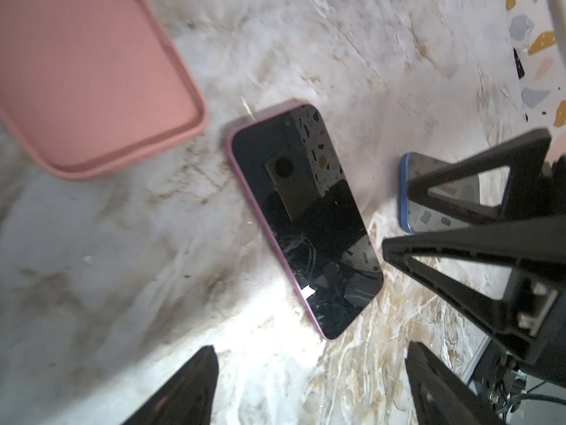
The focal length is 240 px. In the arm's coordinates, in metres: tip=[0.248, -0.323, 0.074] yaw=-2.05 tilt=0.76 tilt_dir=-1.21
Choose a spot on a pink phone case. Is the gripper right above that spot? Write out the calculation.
Pink phone case: pixel (271, 114)
Going straight down, the gripper lands at: (254, 318)
Error right in the image ≈ 0.008 m
Error up in the image ≈ 0.123 m
Image right, in the arm's axes = (cos(yaw), sin(yaw)) = (cos(-2.05), sin(-2.05)) = (-0.461, -0.887)
Image up, in the arm's axes = (-sin(yaw), cos(yaw)) = (0.887, -0.461)
Move = error right * image right + error up * image up = 0.008 * (-0.461, -0.887) + 0.123 * (0.887, -0.461) = (0.105, -0.064) m
New position = tip + move = (0.248, -0.323) + (0.105, -0.064) = (0.353, -0.387) m
Distance to move = sqrt(0.105^2 + (-0.064)^2) = 0.123 m
Lined up (within 0.02 m)? 0.123 >= 0.02, so no
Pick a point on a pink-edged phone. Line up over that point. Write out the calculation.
Pink-edged phone: pixel (281, 151)
Going straight down, the gripper lands at: (254, 318)
Error right in the image ≈ 0.011 m
Error up in the image ≈ 0.097 m
Image right, in the arm's axes = (cos(yaw), sin(yaw)) = (cos(-2.05), sin(-2.05)) = (-0.461, -0.887)
Image up, in the arm's axes = (-sin(yaw), cos(yaw)) = (0.887, -0.461)
Move = error right * image right + error up * image up = 0.011 * (-0.461, -0.887) + 0.097 * (0.887, -0.461) = (0.081, -0.054) m
New position = tip + move = (0.248, -0.323) + (0.081, -0.054) = (0.329, -0.377) m
Distance to move = sqrt(0.081^2 + (-0.054)^2) = 0.097 m
Already lined up (within 0.02 m)? 0.097 >= 0.02, so no
